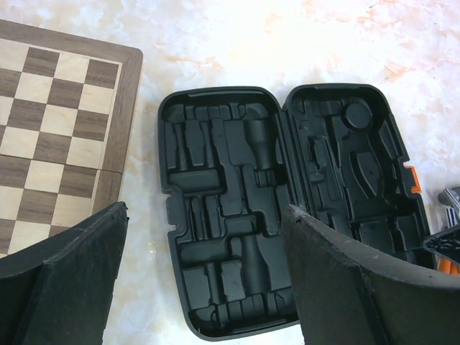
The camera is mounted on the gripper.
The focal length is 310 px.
(1) The black case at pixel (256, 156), left or right of the fingertips, and how much?
A: left by 62 mm B: right by 62 mm
Solution: B: right by 62 mm
(2) Teleop check — nudging the hand 400 mm forward, would it still be short of the black case?
A: Yes B: No
Solution: B: No
